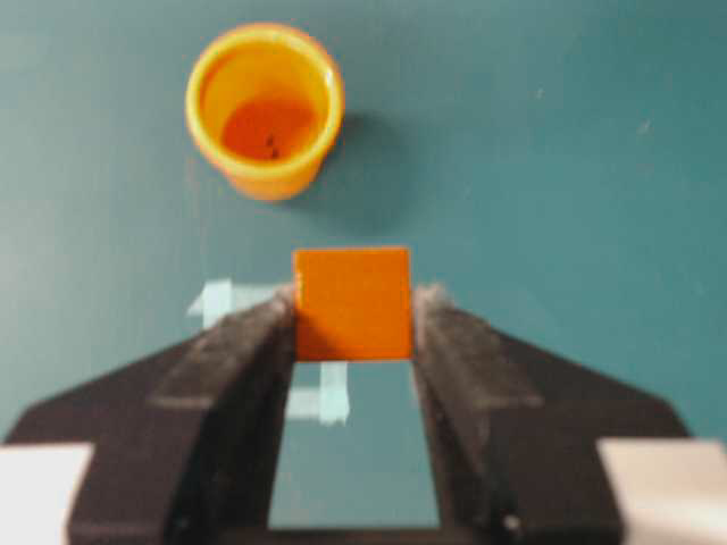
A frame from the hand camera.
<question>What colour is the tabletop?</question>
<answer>Teal</answer>
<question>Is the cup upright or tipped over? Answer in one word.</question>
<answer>Upright</answer>
<question>I'm wondering how far the spot at column 180, row 216 is from the small orange block at column 353, row 302.</question>
<answer>205 mm</answer>
<question>Next, the distance between the spot at column 220, row 309 and the spot at column 544, row 329.</question>
<answer>150 mm</answer>
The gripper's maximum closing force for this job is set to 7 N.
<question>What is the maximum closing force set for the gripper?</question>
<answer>The maximum closing force is set to 7 N.</answer>
<question>Determine whether the small orange block at column 353, row 302 is located at a distance greater than 200 mm from the camera. (yes/no)</question>
<answer>no</answer>
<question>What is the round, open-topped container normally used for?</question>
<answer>Holding drinks</answer>
